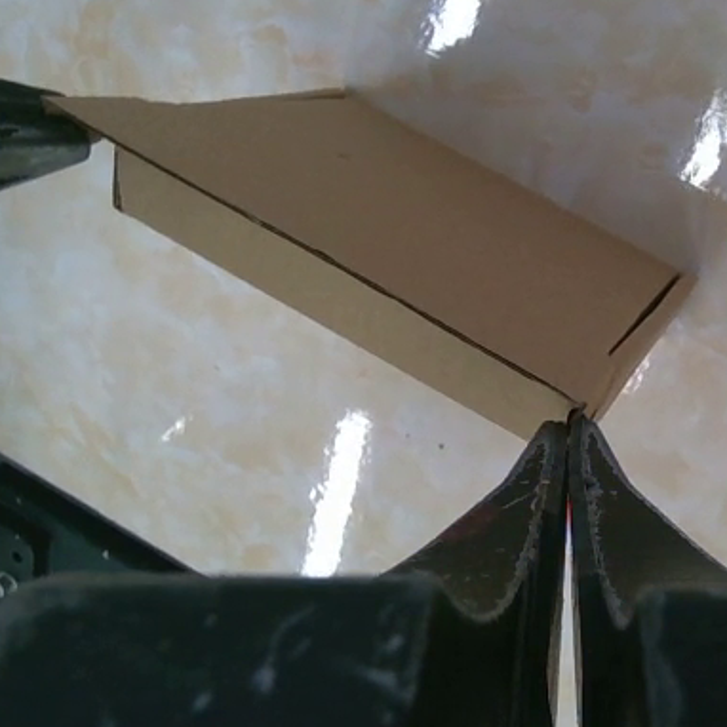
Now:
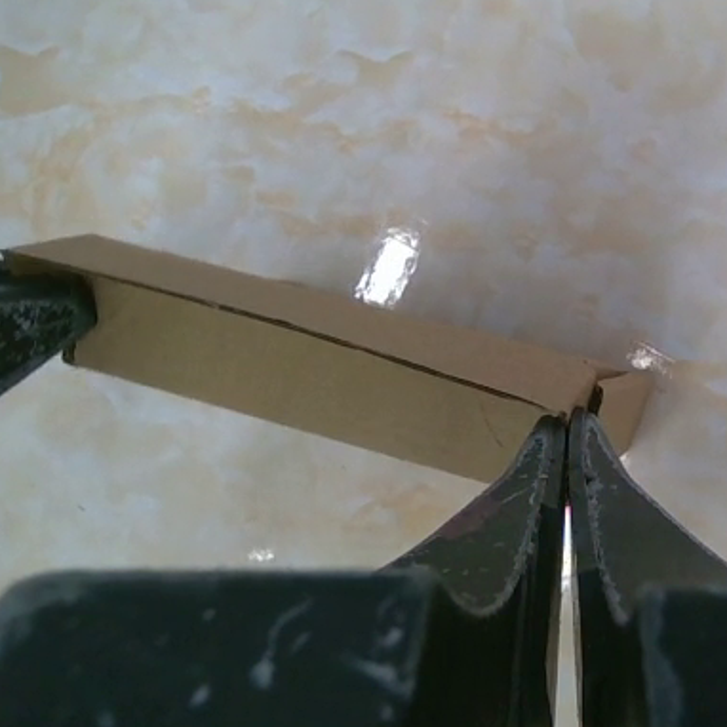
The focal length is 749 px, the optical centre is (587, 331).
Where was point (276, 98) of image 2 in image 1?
out of view
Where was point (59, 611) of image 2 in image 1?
on the gripper
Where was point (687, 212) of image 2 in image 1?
out of view
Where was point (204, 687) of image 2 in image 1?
on the gripper
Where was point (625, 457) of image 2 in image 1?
[702, 311]
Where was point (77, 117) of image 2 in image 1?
out of view
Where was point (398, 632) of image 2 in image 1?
on the gripper
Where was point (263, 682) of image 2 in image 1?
on the gripper
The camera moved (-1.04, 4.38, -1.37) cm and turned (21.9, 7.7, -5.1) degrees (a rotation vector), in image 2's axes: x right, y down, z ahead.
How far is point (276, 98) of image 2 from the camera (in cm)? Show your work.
Match in image 1: out of view, so can't triangulate
Depth by eye ≈ 26.6 cm
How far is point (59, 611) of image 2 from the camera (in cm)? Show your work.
Match in image 1: it moves with the camera, so can't triangulate
Depth by eye ≈ 3.3 cm
